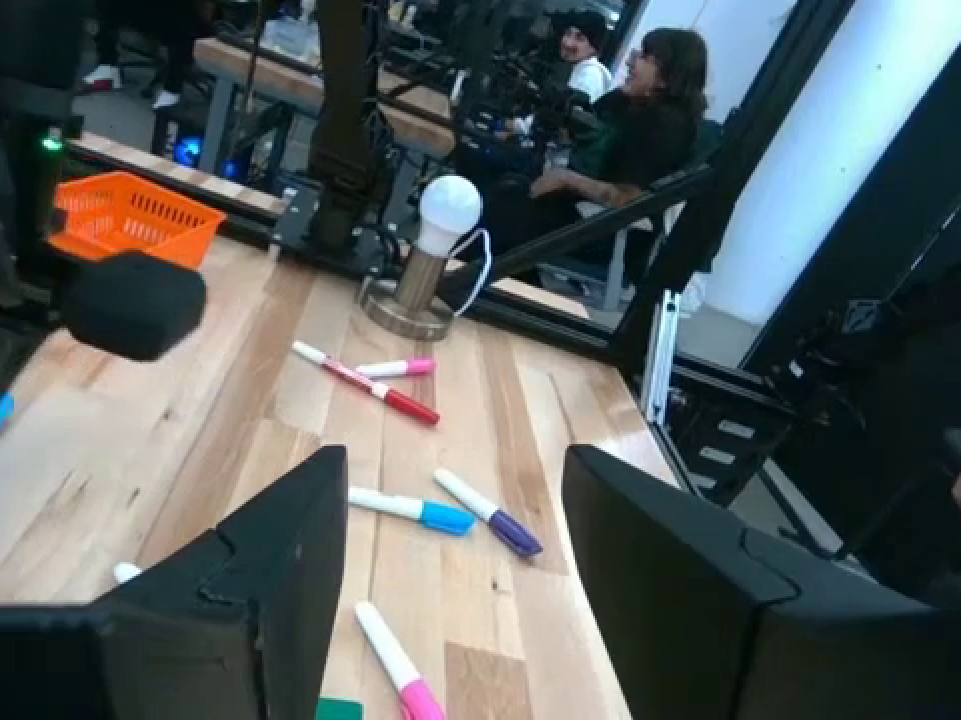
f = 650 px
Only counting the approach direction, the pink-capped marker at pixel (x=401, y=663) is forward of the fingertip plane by 0.148 m.
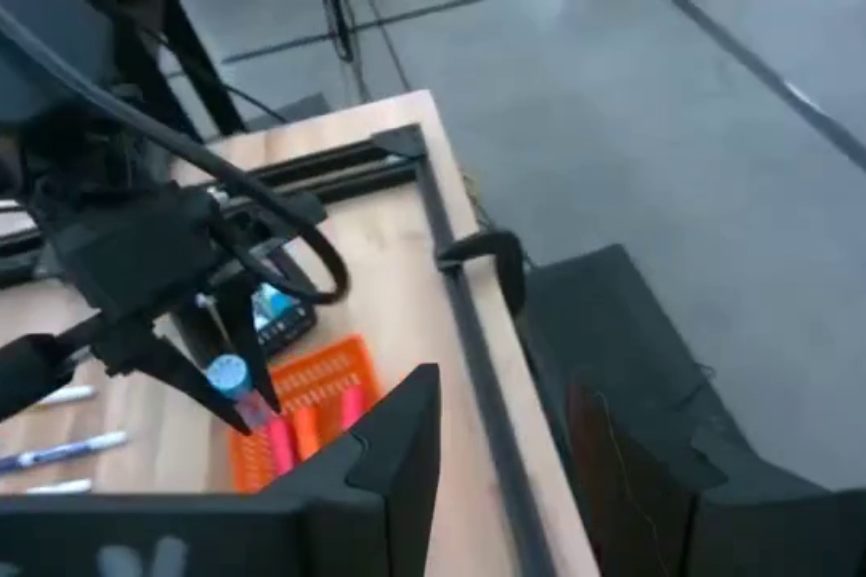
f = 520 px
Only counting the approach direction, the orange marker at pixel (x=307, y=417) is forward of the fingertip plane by 0.254 m.
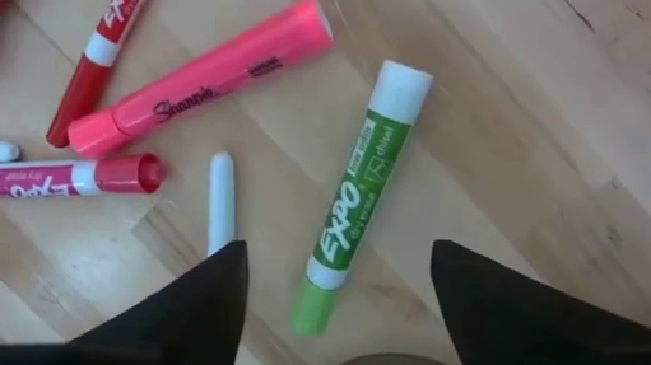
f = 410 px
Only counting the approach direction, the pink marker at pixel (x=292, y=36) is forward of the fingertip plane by 0.057 m.
